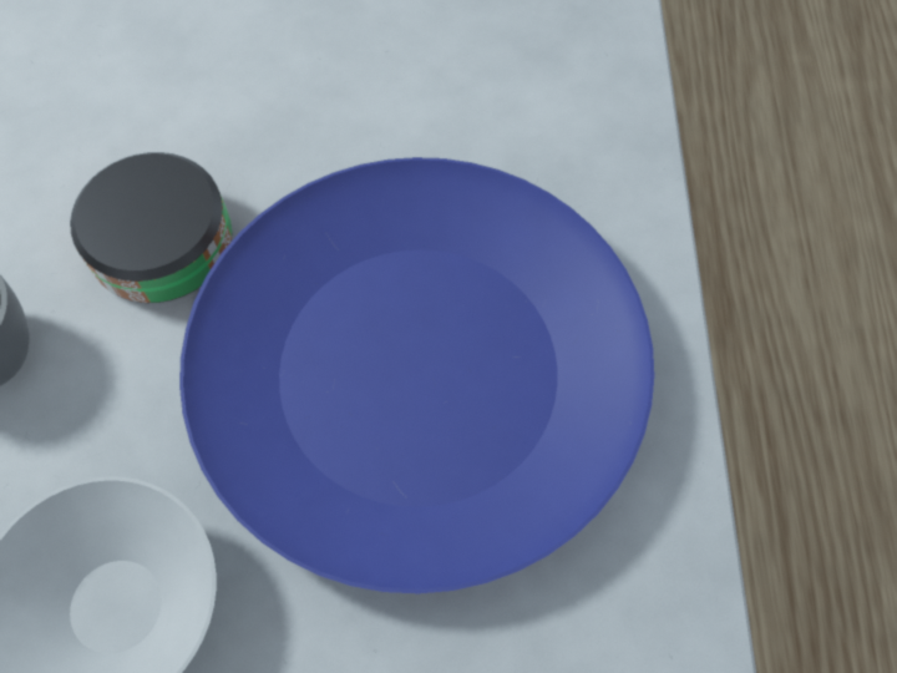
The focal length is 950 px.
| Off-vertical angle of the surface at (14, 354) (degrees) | 11 |
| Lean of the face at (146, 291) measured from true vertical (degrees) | 0 |
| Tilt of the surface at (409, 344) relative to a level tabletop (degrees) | 0 |
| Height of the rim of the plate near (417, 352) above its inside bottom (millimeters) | 24 |
